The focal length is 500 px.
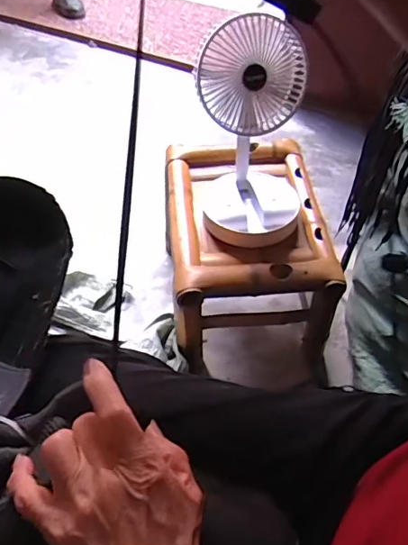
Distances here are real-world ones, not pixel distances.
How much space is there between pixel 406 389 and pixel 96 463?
64.5 centimetres

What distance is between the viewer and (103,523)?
288 millimetres

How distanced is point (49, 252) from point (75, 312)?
54.3 centimetres

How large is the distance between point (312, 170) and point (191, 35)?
3.348 ft

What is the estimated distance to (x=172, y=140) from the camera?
2.03 meters

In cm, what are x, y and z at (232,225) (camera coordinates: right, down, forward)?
(5.0, -7.8, 84.4)

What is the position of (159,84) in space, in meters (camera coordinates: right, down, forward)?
(-0.158, -0.690, 1.871)

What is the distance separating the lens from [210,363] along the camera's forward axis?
0.97m

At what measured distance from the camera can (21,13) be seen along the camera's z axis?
2.20m

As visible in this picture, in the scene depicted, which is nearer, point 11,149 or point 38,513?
point 38,513

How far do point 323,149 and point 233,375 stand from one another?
782 mm

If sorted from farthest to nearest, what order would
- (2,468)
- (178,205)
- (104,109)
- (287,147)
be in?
(104,109), (287,147), (178,205), (2,468)

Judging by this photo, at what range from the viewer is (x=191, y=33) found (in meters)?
2.10

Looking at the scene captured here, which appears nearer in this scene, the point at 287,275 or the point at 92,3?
the point at 287,275

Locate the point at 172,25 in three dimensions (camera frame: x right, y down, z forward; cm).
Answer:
(-12.6, -101.9, 211.0)

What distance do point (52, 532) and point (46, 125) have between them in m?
1.53

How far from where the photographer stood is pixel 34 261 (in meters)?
0.48

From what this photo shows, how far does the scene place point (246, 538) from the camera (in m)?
0.34

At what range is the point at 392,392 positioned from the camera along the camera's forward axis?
83.4 cm

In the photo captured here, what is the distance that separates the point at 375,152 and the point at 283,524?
0.60m

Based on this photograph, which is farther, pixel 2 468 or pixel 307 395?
pixel 307 395

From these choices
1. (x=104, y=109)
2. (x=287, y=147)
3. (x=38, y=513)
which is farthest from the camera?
(x=104, y=109)

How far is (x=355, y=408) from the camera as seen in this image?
1.399 feet
